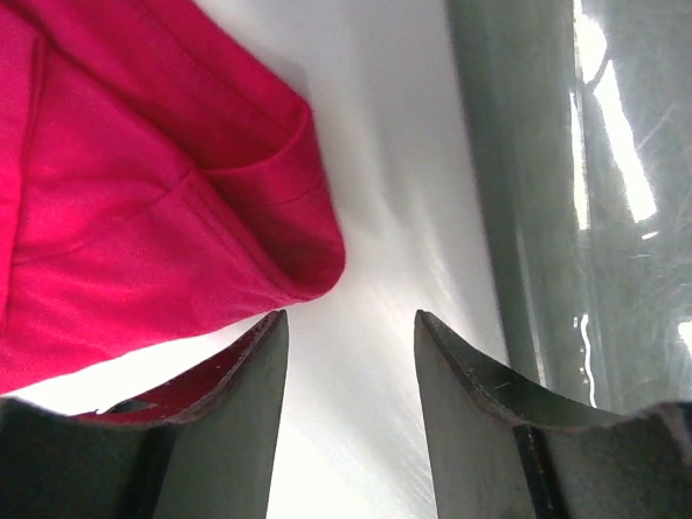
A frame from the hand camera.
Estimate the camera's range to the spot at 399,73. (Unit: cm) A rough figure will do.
Approx. 14 cm
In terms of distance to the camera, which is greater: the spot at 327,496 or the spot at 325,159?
The spot at 327,496
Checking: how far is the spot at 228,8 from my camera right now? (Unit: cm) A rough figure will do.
Approx. 14 cm
